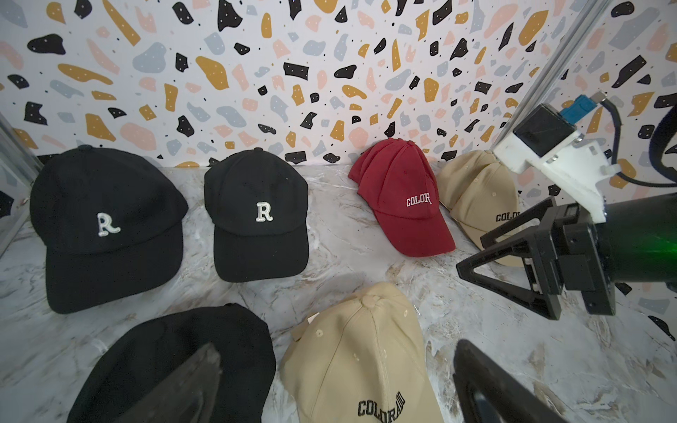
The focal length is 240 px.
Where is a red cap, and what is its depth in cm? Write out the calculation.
Location: (391, 171)
Edges: (374, 145), (436, 254)
Size in pixels = √((436 - 374)² + (254 - 145)²) = 125 px
Real size ≈ 26.3 cm
Distance = focal length × real size / size in pixels = 240 × 26.3 / 125 = 50.5 cm
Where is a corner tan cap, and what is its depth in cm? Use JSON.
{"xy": [353, 375], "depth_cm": 25.8}
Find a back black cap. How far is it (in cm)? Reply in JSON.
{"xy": [153, 348], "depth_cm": 21.8}
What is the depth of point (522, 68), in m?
0.611
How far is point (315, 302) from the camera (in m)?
0.379
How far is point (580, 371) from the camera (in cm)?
37.8
